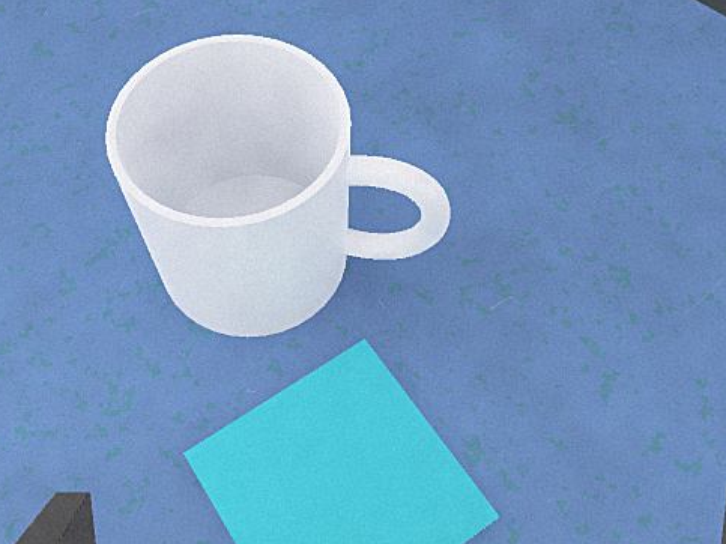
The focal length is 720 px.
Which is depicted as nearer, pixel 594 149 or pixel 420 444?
pixel 420 444

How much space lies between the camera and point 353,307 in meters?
0.29

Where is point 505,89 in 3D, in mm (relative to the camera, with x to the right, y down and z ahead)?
(67, -86, 348)

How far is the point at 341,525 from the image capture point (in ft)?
0.81

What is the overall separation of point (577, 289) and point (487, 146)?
3.07 inches

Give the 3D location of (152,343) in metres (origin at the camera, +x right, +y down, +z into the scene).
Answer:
(-0.083, 0.028, 0.279)

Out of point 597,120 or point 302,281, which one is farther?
point 597,120

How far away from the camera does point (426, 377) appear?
27.7 centimetres

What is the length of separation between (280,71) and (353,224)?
0.255 ft

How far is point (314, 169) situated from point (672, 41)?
19.8cm

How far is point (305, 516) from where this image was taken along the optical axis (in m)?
0.25

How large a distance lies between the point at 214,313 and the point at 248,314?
13 mm

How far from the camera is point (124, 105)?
23.3 centimetres

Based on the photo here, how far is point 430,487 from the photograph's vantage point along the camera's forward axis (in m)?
0.26

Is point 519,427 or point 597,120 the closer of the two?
point 519,427

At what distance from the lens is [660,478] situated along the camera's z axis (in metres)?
0.26

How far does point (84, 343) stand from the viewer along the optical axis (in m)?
0.28
